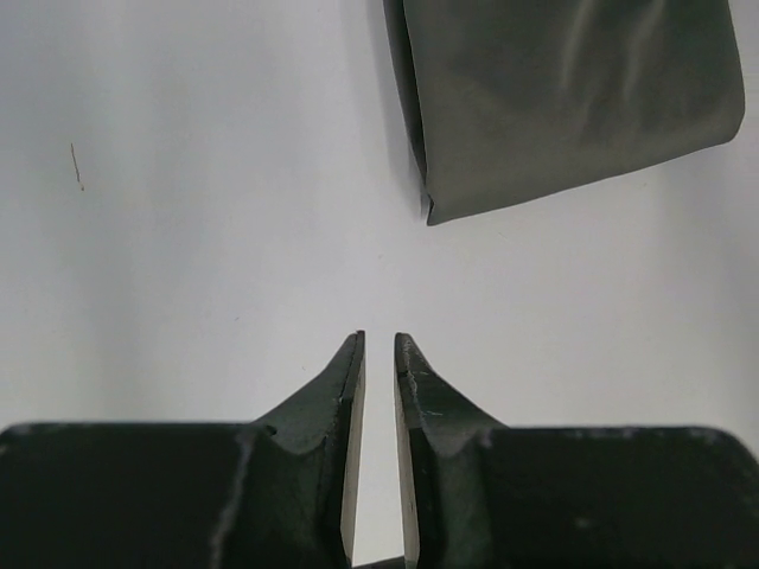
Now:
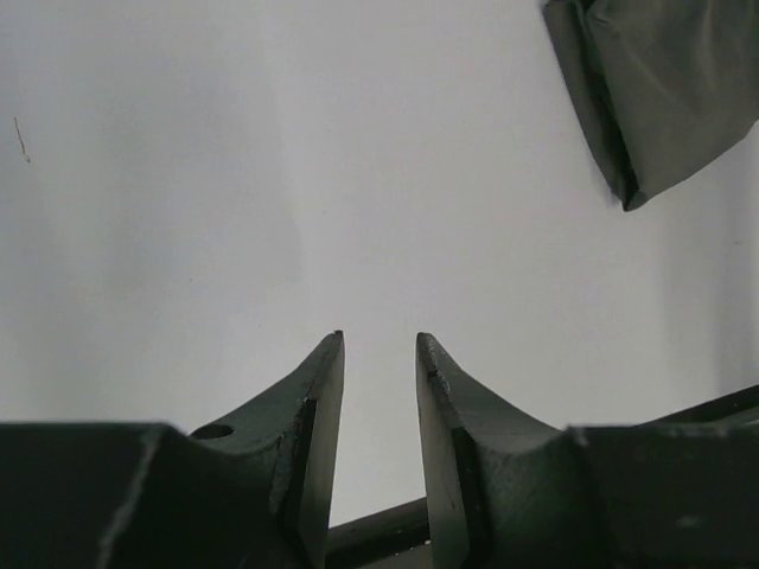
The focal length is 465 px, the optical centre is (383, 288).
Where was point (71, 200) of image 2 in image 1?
[121, 232]
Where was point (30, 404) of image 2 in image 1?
hidden
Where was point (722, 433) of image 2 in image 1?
on the gripper
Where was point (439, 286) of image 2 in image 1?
[491, 338]
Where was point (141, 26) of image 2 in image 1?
[206, 50]
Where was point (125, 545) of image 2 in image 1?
on the gripper
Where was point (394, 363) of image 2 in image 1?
hidden
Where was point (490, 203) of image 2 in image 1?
[557, 255]
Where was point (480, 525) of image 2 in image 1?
on the gripper
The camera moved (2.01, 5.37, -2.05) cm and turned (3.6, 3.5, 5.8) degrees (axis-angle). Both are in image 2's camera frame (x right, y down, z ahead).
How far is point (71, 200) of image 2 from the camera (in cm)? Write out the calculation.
Same point in image 1: (121, 232)
Lens distortion: small
With the camera's turn undone = (121, 232) rotated by (-3.6, -3.5, -5.8) degrees = (80, 289)
Disparity in y = 289 − 200 = 89 px
Pixels from centre = 289 − 288 = 1 px
Depth = (focal length × move down − pixels from centre × move ahead) / disparity = (465 × 5.37 − 1 × (-2.05)) / 89 = (2497.05 − (-2.05)) / 89 = 2499.1 / 89 = 28.1 cm
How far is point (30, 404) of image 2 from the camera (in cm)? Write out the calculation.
Same point in image 1: hidden, so can't triangulate
Depth by eye ≈ 29.0 cm
